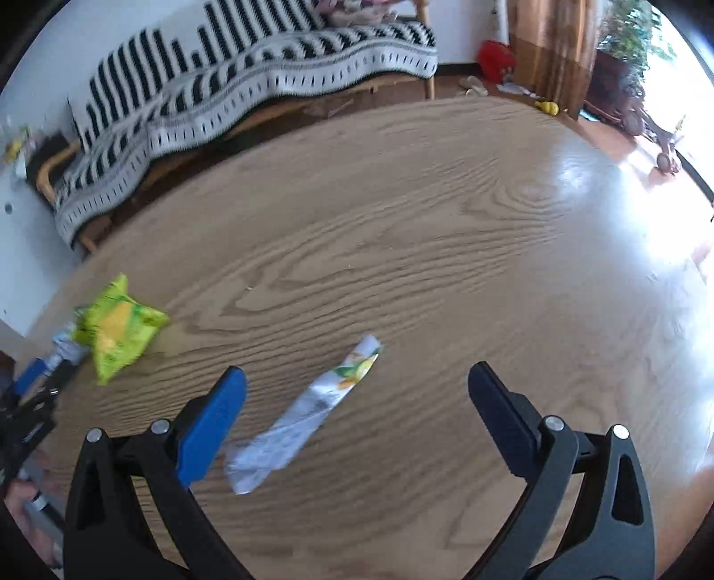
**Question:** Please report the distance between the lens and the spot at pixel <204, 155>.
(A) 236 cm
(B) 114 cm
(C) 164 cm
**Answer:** (B)

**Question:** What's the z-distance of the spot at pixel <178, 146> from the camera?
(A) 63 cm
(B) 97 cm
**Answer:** (A)

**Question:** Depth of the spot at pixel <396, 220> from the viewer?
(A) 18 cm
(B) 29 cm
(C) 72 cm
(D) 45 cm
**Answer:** (A)

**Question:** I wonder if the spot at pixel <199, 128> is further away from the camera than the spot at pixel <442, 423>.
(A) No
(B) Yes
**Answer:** (B)

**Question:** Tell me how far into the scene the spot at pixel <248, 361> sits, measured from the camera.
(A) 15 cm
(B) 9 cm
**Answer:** (A)

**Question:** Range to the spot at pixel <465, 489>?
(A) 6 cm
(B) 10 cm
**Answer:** (B)

